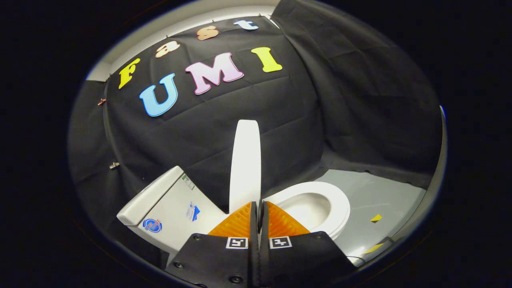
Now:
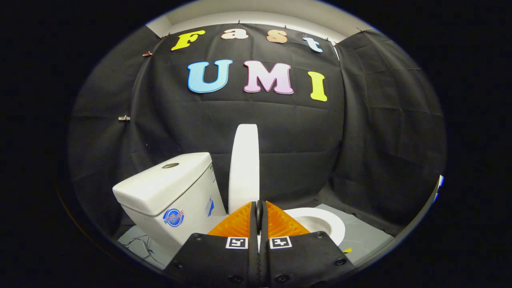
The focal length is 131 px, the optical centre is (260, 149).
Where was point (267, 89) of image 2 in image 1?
[216, 82]
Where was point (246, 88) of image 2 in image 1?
[197, 91]
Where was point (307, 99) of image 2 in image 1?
[261, 74]
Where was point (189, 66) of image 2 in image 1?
[140, 96]
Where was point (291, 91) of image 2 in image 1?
[241, 74]
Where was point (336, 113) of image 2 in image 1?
[298, 75]
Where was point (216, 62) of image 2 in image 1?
[161, 81]
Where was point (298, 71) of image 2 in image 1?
[241, 53]
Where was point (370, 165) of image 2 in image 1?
[358, 115]
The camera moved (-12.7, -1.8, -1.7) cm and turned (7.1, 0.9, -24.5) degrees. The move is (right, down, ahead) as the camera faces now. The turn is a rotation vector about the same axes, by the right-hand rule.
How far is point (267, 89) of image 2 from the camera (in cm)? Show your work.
Same point in image 1: (216, 82)
Lens distortion: too large to triangulate
Estimated depth ≈ 76.0 cm
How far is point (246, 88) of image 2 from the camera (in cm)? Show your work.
Same point in image 1: (197, 91)
Lens distortion: too large to triangulate
Estimated depth ≈ 73.1 cm
